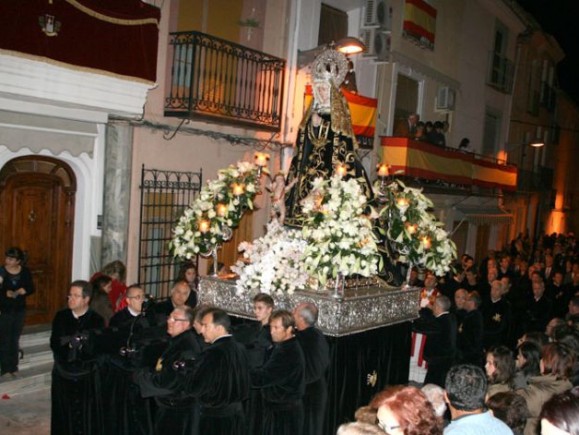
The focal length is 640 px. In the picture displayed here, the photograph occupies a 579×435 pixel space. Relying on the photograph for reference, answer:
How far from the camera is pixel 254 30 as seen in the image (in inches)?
519

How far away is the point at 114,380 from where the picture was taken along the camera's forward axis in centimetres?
649

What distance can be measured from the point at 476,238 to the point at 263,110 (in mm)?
13060

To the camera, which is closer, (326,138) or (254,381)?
(254,381)

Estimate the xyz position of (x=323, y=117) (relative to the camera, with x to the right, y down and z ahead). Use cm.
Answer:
(41, -122, 779)

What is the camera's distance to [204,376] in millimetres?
5417

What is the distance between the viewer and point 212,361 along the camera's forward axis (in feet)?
17.8

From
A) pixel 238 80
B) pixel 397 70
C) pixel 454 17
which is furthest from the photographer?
pixel 454 17

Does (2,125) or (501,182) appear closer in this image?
(2,125)

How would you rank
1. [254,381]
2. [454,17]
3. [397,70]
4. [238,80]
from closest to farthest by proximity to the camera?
[254,381] → [238,80] → [397,70] → [454,17]

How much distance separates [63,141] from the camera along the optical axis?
9.41 m

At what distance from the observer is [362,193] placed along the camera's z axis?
25.0ft

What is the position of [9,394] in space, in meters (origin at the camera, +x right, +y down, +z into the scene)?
(-3.45, 2.19, 7.86)

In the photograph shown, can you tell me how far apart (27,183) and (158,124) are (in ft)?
8.05

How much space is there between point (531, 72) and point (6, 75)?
79.3 feet

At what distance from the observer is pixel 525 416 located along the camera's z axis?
14.8 feet

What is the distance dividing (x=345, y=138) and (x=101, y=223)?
14.8 ft

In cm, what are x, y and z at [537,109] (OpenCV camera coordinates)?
(1088, -474, 2800)

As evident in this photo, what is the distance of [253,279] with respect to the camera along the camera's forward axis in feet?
23.0

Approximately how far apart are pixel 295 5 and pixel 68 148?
6110mm

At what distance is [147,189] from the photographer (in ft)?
35.5

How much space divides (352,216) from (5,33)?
479 centimetres

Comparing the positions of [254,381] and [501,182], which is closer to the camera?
[254,381]
